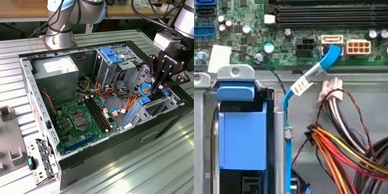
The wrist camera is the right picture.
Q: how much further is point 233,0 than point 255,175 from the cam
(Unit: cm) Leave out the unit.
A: 13.4
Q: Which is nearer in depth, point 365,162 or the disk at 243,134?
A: disk at 243,134
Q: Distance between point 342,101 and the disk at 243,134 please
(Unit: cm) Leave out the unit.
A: 16.3
